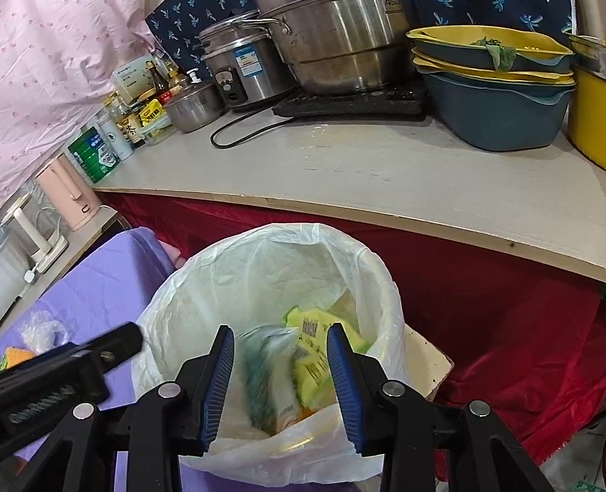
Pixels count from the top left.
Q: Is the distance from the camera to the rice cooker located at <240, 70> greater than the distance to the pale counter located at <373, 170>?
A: Yes.
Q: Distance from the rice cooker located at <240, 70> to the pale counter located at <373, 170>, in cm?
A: 47.8 centimetres.
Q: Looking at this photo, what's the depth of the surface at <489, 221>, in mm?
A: 229 millimetres.
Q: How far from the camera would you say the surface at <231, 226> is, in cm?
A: 61.5 centimetres.
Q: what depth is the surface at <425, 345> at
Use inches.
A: 16.8 inches.
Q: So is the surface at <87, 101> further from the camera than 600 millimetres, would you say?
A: Yes.
